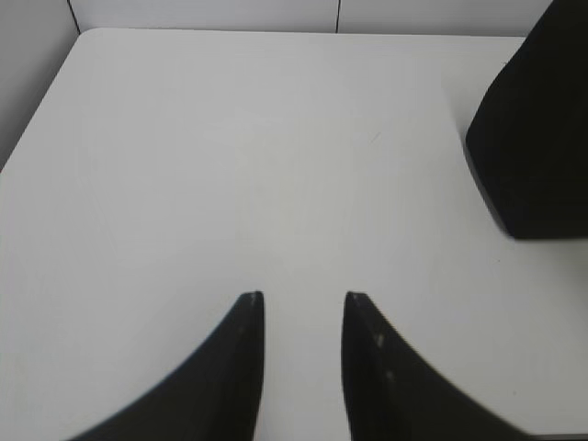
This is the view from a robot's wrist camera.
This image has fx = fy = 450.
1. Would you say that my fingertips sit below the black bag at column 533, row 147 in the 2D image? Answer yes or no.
Yes.
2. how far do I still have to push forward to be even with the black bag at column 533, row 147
Approximately 26.3cm.
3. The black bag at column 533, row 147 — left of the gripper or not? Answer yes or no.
No.
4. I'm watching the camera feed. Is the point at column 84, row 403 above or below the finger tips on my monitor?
Below.
